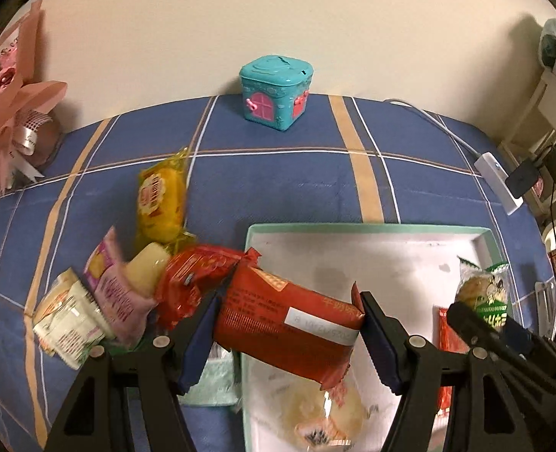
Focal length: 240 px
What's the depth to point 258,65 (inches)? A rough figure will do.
Approximately 10 in.
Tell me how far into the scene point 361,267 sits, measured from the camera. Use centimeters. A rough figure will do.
Roughly 21 cm from the viewpoint.
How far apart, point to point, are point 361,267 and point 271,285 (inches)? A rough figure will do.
Around 6 in.
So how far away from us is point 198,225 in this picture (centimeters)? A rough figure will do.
About 23 cm.
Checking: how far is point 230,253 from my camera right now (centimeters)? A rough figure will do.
Point 230,253 sits about 18 cm away.
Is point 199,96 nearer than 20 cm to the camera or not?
no
